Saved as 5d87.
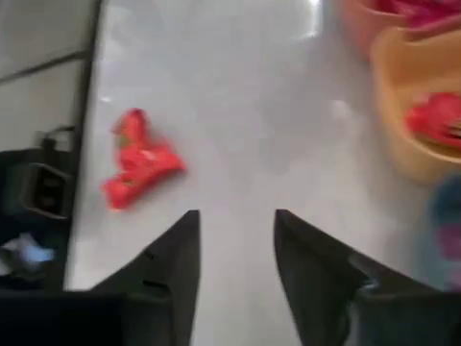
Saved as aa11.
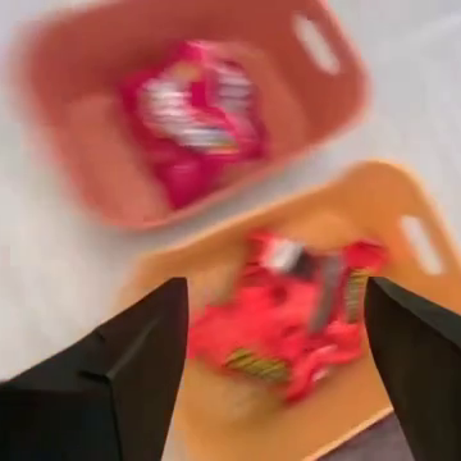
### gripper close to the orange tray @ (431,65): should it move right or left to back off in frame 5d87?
Left

